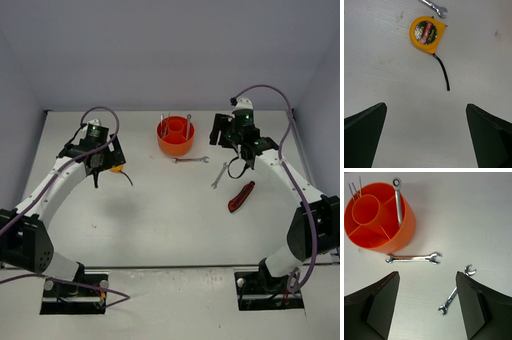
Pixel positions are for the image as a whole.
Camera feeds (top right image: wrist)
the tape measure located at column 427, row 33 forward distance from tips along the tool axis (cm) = 15
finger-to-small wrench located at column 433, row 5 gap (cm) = 20
